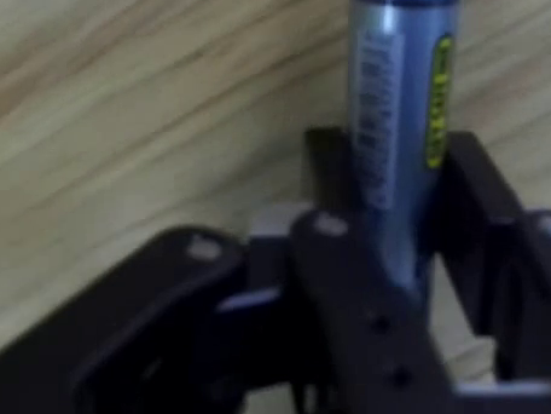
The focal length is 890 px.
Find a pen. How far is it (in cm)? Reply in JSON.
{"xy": [398, 73], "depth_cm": 14.9}
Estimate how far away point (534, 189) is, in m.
0.191
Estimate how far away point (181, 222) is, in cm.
18.8
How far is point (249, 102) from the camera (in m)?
0.180
